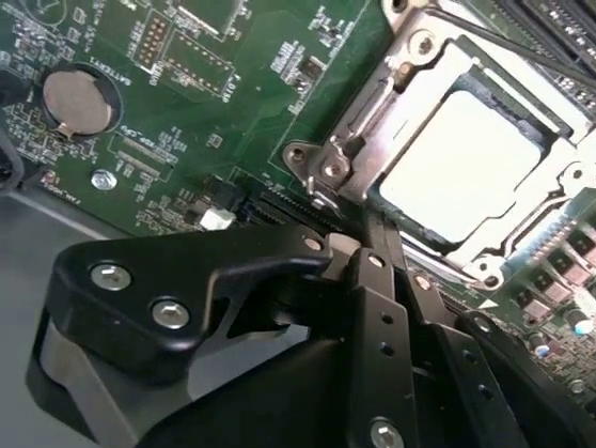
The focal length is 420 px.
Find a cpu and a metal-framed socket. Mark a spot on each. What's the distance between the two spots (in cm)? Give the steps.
Cpu: at (460, 164), depth ≈ 14.1 cm
Metal-framed socket: at (346, 138), depth ≈ 13.9 cm
Difference in the image plane ≈ 3.9 cm
Depth difference = 14.1 - 13.9 = 0.2 cm
Total distance = sqrt(difference in the image plane^2 + depth difference^2) = sqrt(3.9^2 + 0.2^2) = 3.9 cm
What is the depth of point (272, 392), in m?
0.070
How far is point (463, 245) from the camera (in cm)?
15.9
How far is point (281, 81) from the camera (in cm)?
13.5
